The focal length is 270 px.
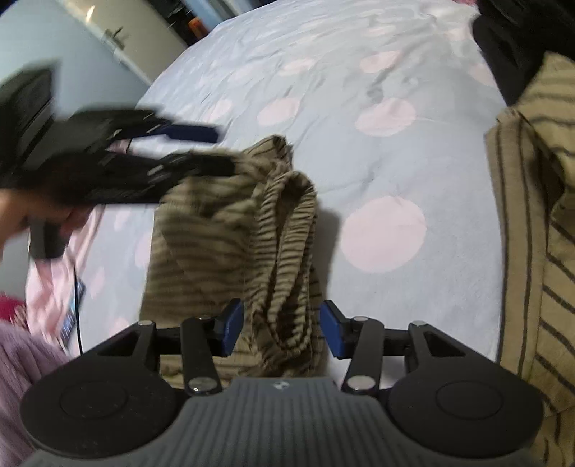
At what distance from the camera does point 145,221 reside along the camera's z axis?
400mm

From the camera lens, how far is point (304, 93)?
0.35 meters

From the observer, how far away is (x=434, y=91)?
0.24 meters

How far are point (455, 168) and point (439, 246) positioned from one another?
7.8 cm

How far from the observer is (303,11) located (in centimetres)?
62.7

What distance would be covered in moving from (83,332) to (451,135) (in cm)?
62.5

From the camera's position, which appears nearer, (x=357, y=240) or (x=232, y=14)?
(x=357, y=240)

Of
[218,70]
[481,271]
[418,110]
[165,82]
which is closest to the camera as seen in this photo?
[481,271]

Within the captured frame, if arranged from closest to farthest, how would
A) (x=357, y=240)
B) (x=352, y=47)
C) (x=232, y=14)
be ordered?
(x=357, y=240), (x=352, y=47), (x=232, y=14)

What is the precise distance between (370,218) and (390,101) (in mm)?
161

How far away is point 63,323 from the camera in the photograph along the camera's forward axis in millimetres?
444

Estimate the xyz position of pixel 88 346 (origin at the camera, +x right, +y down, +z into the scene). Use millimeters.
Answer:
(-340, 180, 350)

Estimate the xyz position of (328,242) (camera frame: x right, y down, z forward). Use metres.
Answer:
(0.037, 0.000, 0.224)

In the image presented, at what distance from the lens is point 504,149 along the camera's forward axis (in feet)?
0.26

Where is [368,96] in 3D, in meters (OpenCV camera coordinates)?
(0.104, -0.179, 0.285)

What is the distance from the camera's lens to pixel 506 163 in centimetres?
7.8

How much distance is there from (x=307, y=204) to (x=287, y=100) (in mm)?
246

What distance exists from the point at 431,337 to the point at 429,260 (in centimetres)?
11.4

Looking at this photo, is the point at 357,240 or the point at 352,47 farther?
the point at 352,47

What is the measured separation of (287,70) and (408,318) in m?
0.45

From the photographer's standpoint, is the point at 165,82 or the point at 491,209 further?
the point at 165,82

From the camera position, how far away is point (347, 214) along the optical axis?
228mm

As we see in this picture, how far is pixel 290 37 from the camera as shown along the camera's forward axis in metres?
0.52
